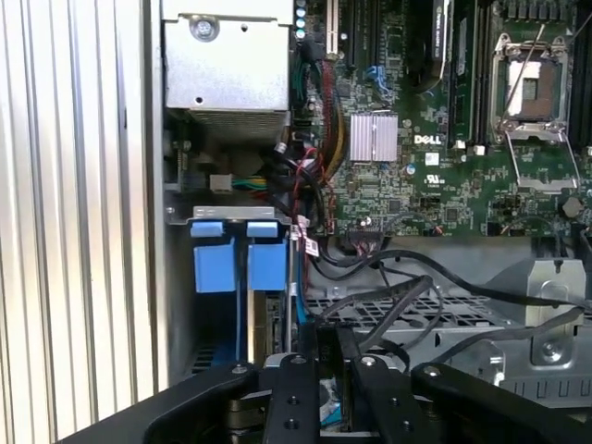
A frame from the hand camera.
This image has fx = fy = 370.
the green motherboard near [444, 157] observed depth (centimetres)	35.1
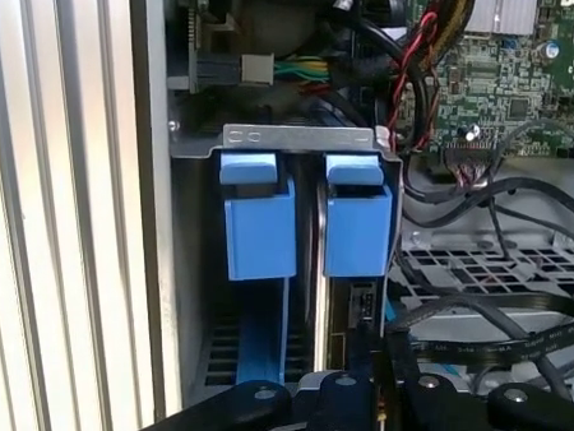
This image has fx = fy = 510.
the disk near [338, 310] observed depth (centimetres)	17.0
